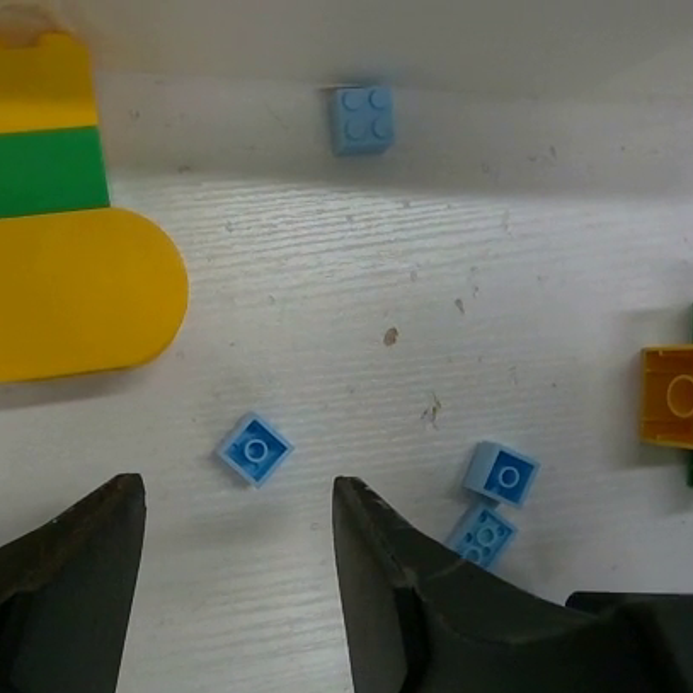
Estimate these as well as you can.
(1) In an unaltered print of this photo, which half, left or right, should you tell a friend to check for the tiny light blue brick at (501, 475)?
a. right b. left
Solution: a
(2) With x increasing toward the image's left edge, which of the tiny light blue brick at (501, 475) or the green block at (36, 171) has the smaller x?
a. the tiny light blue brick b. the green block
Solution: a
